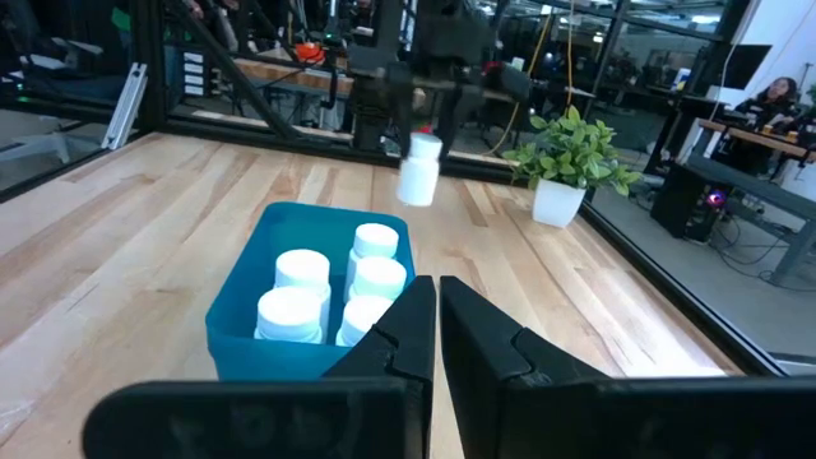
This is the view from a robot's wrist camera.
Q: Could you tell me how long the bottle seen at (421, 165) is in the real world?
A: 7.4 cm.
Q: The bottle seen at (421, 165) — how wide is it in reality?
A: 3.9 cm.
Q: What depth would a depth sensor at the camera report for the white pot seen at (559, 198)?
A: 58.5 cm.
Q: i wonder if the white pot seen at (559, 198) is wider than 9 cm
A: No.
